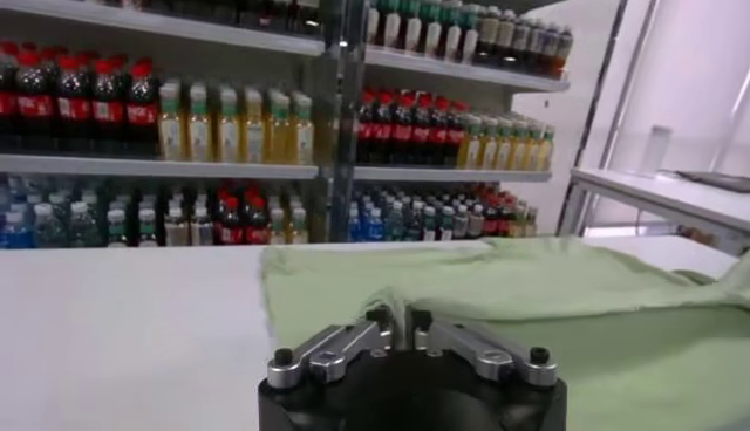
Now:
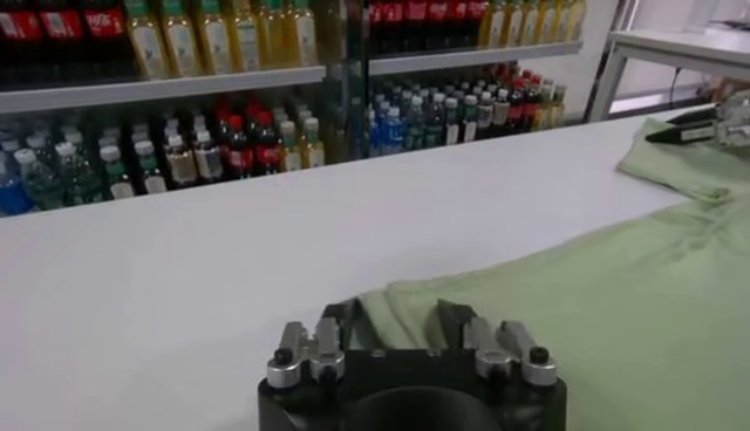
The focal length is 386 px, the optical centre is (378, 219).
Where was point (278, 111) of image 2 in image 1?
[272, 199]
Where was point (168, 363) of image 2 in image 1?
[91, 360]
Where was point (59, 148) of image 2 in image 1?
[74, 206]
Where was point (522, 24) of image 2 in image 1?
[496, 152]
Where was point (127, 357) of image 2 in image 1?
[63, 353]
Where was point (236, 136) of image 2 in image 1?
[230, 215]
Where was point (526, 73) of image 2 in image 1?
[502, 193]
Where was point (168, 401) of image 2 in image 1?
[81, 384]
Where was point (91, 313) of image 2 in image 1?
[49, 321]
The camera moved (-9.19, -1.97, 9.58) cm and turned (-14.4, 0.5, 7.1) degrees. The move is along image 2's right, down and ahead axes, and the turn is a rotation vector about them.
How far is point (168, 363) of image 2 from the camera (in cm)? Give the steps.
Match in image 1: (91, 360)
Lens distortion: small
Corrected for the turn = (91, 360) rotated by (14.4, -0.5, -7.1) degrees = (118, 290)
Shift in y = 290 − 363 = -73 px
Pixels from centre = 290 − 219 = 71 px
Depth = (focal length × move down − pixels from centre × move ahead) / shift = (386 × (-1.97) − 71 × 9.58) / (-73) = (-760.42 − 680.18) / (-73) = -1440.6 / (-73) = 19.7 cm
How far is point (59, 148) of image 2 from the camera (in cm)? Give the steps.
Match in image 1: (74, 206)
Lens distortion: small
Corrected for the turn = (74, 206) rotated by (14.4, -0.5, -7.1) degrees = (54, 146)
Shift in x = 54 − 59 = -5 px, too small to triangulate
Estimated depth ≈ 86.4 cm
